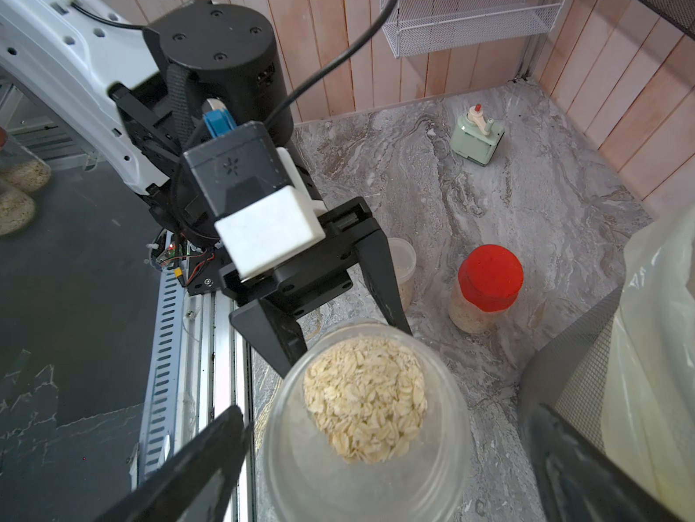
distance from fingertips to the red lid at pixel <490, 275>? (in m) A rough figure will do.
0.26

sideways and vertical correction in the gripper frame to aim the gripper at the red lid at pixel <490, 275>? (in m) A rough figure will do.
0.11 right, 0.08 down

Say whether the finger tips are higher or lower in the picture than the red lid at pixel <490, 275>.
lower

